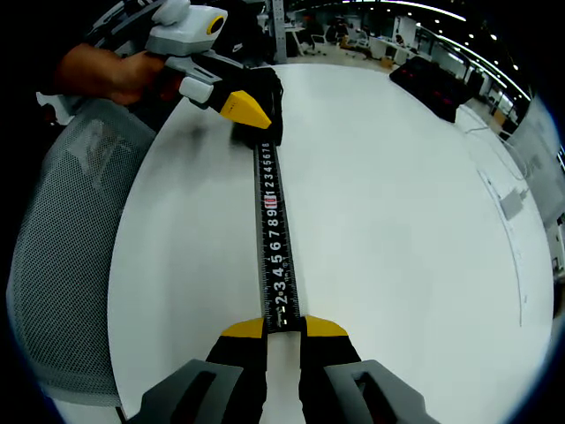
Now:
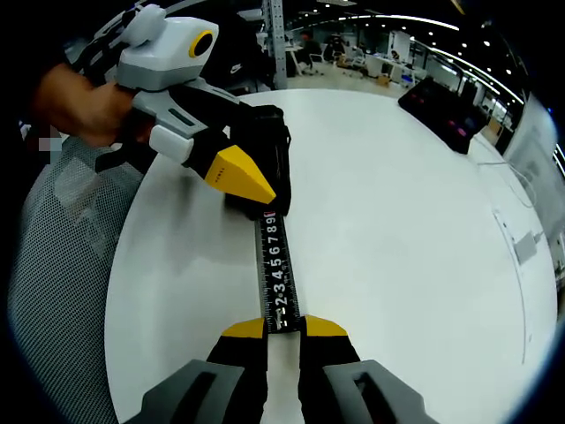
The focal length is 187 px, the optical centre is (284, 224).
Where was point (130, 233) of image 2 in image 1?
[144, 177]
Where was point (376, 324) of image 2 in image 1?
[357, 229]
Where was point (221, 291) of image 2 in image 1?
[224, 203]
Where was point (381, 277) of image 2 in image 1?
[360, 193]
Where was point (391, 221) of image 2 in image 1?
[369, 155]
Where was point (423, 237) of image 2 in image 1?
[399, 170]
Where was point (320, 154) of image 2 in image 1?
[311, 110]
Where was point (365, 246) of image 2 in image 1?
[345, 171]
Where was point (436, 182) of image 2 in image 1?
[416, 136]
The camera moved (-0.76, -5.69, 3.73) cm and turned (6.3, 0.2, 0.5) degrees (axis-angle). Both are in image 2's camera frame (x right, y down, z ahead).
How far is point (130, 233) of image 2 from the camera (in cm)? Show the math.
In image 1: (144, 177)
Lens distortion: too large to triangulate
Estimated depth ≈ 18.4 cm
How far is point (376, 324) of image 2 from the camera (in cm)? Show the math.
In image 1: (357, 229)
Lens distortion: too large to triangulate
Estimated depth ≈ 11.7 cm
